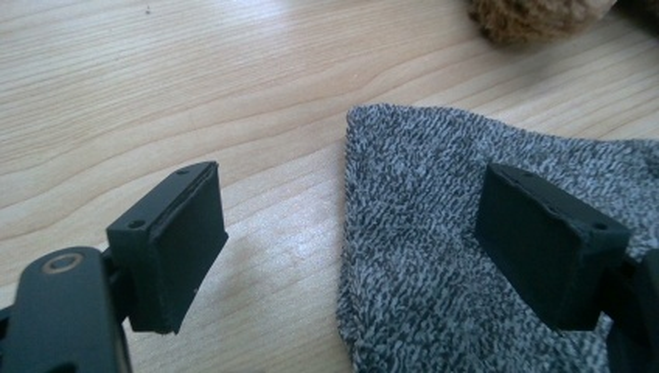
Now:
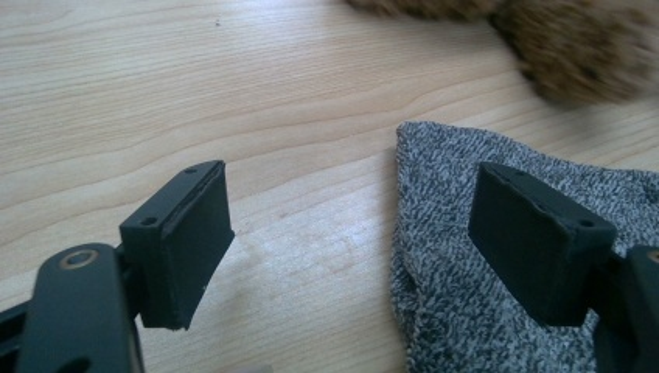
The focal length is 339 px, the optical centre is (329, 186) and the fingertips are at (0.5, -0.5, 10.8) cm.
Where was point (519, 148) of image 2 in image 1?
[491, 126]
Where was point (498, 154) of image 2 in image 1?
[464, 136]
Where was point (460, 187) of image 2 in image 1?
[418, 180]
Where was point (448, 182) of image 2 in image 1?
[403, 176]
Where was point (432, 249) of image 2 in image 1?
[381, 261]
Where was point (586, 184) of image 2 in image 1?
[575, 161]
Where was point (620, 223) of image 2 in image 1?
[616, 206]
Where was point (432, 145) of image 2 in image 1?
[384, 132]
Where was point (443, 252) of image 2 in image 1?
[394, 264]
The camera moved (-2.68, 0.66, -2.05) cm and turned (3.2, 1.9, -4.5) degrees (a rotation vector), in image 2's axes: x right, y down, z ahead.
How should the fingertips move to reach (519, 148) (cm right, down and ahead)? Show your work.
Same point in image 1: (491, 126)
Lens distortion: small
Corrected for the turn = (491, 126) rotated by (-3.2, -1.9, 4.5) degrees = (480, 158)
Parallax in x = 480 − 519 = -39 px
Pixels from centre = 480 − 329 = 151 px
Depth = (focal length × move right − pixels from centre × move ahead) / parallax = (339 × (-2.68) − 151 × (-2.05)) / (-39) = (-908.52 − (-309.55)) / (-39) = -598.97 / (-39) = 15.4 cm
Right of the camera = (x − centre x) × depth / focal length = (519 − 329) × 15.4 / 339 = 8.6 cm
Down from the camera = (y − centre y) × depth / focal length = (148 − 186) × 15.4 / 339 = -1.7 cm
Offset = (right, down, depth) − fingertips = (8.6, -1.7, 15.4) − (0.5, -0.5, 10.8) = (8.1, -1.2, 4.6) cm
If I closed now, would that point be between the fingertips? no
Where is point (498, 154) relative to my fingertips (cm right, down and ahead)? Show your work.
Same point in image 1: (464, 136)
Lens distortion: small
Corrected for the turn = (464, 136) rotated by (-3.2, -1.9, 4.5) degrees = (453, 166)
Parallax in x = 453 − 498 = -45 px
Pixels from centre = 453 − 329 = 124 px
Depth = (focal length × move right − pixels from centre × move ahead) / parallax = (339 × (-2.68) − 124 × (-2.05)) / (-45) = (-908.52 − (-254.2)) / (-45) = -654.32 / (-45) = 14.5 cm
Right of the camera = (x − centre x) × depth / focal length = (498 − 329) × 14.5 / 339 = 7.2 cm
Down from the camera = (y − centre y) × depth / focal length = (154 − 186) × 14.5 / 339 = -1.4 cm
Offset = (right, down, depth) − fingertips = (7.2, -1.4, 14.5) − (0.5, -0.5, 10.8) = (6.7, -0.9, 3.7) cm
If I closed now, would that point be between the fingertips? no
